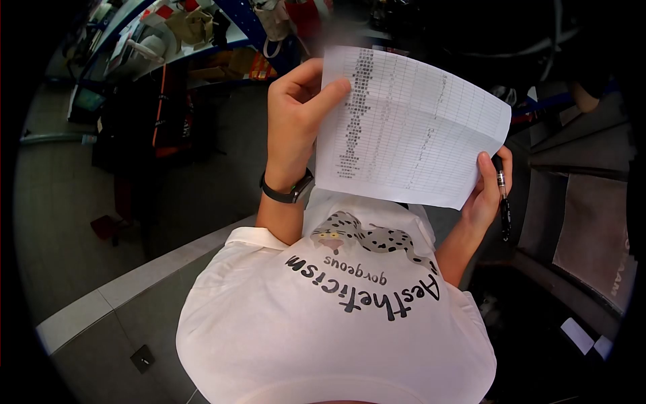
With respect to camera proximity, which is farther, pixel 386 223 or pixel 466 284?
pixel 466 284

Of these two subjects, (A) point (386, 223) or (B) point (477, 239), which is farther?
(A) point (386, 223)

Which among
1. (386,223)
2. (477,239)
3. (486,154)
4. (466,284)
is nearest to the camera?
(486,154)

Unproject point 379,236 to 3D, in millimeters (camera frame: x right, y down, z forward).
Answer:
(83, 46, 323)

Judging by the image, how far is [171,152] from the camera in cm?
110.8

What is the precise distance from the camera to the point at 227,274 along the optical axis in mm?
214

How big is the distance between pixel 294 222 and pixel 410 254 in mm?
178

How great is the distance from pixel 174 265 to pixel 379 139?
75.0cm

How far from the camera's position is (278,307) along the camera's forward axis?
0.580 feet

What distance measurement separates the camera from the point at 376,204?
39.5cm

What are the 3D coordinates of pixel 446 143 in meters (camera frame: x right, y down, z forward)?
(0.127, -0.068, 0.187)

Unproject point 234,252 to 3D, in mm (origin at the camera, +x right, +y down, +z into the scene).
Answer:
(-122, 59, 246)

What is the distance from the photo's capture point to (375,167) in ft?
0.724

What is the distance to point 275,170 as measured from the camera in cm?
20.3

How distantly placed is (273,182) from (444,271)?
0.323 metres

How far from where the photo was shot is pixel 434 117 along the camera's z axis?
6.52 inches

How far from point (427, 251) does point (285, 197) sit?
0.226 m

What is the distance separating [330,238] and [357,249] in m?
0.039

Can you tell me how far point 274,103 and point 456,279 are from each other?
388 mm

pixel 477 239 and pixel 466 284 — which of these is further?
pixel 466 284

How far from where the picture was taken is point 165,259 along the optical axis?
60.7cm

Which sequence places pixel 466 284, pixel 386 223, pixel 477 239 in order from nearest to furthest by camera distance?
pixel 477 239 → pixel 386 223 → pixel 466 284

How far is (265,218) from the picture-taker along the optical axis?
0.285 meters
